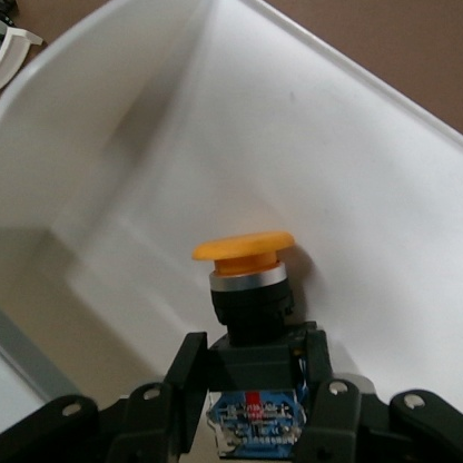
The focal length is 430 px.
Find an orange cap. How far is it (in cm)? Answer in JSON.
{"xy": [244, 254], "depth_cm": 14.6}
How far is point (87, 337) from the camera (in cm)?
19.8
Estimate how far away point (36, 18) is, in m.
0.468
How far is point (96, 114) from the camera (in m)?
0.180
